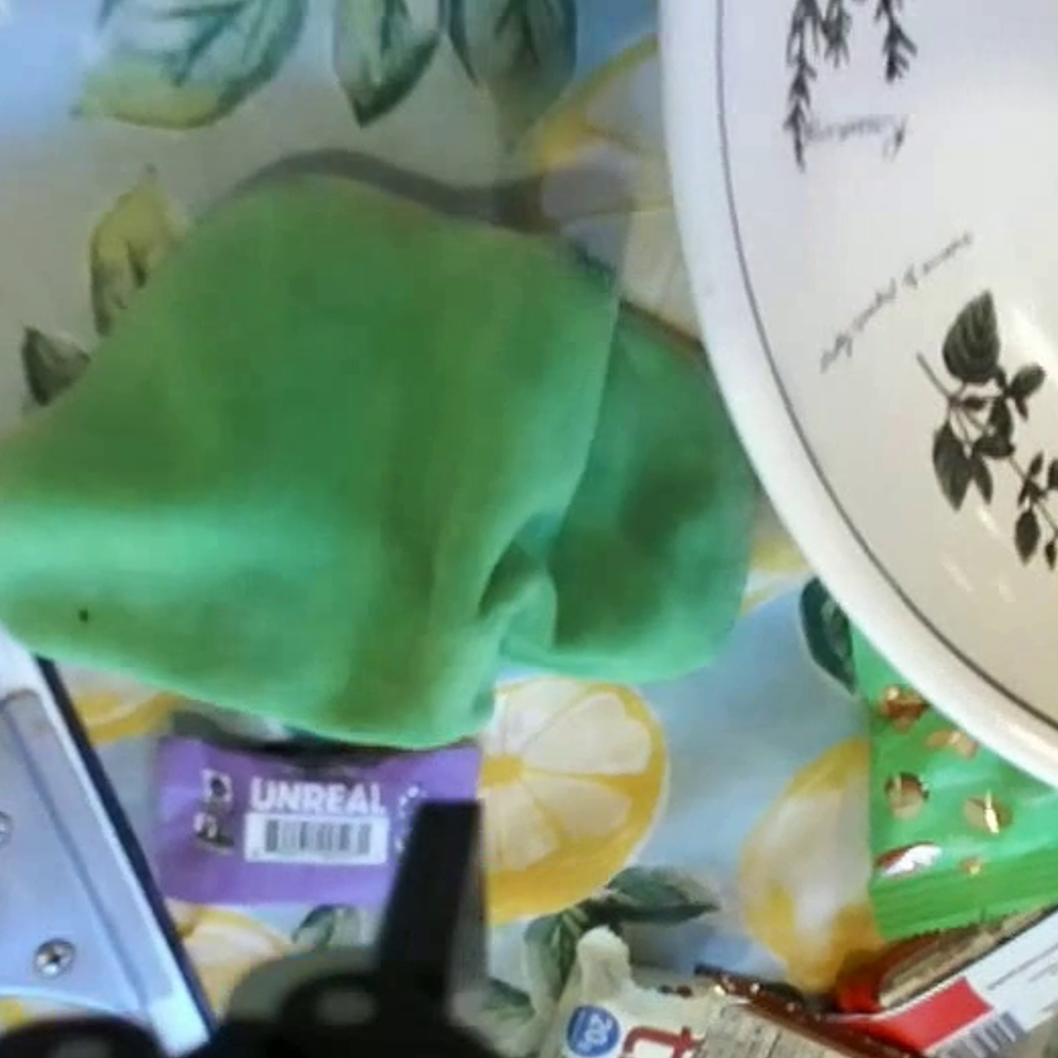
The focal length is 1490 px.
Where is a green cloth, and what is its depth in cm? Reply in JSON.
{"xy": [302, 462], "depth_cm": 28.4}
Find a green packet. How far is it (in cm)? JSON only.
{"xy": [997, 804], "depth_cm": 35.5}
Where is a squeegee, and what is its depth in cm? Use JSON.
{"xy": [11, 804], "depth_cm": 33.7}
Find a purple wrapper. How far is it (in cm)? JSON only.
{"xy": [302, 820], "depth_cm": 35.0}
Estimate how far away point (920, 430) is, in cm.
29.7
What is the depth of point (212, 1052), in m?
0.118
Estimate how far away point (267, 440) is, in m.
0.284
